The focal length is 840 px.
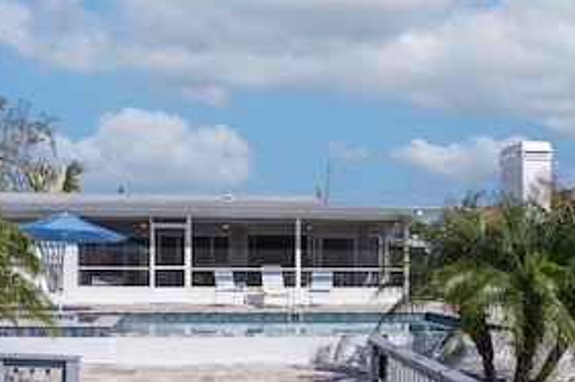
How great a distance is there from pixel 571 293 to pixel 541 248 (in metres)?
0.58

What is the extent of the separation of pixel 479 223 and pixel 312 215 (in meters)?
12.0

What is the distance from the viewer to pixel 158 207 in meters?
20.2

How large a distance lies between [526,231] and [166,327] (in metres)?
7.43

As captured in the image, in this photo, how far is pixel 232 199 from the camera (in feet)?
70.7

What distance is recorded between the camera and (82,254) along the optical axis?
2184cm

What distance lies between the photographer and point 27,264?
891cm

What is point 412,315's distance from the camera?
1772 centimetres

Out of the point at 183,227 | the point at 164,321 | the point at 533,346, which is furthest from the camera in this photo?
the point at 183,227

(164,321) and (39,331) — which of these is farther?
(164,321)

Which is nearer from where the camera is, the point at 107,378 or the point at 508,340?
the point at 508,340

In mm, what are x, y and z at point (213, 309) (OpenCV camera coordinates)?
(-1718, 2766, 19198)

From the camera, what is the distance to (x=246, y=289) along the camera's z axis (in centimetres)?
2098

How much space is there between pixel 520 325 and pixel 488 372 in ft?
4.46

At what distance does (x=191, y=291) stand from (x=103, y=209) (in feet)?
10.3

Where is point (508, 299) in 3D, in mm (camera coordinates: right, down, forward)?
(2054, 1027, 7978)

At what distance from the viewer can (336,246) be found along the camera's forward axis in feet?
81.7

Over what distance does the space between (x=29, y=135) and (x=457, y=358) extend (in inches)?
1300

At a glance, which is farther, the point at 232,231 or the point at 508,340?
the point at 232,231

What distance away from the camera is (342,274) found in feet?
78.5

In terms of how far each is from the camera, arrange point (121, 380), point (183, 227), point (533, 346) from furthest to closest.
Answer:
point (183, 227) > point (121, 380) > point (533, 346)

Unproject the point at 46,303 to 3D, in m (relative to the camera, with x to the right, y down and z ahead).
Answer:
(-2.72, 1.27, 9.18)

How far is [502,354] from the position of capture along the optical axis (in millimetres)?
13138
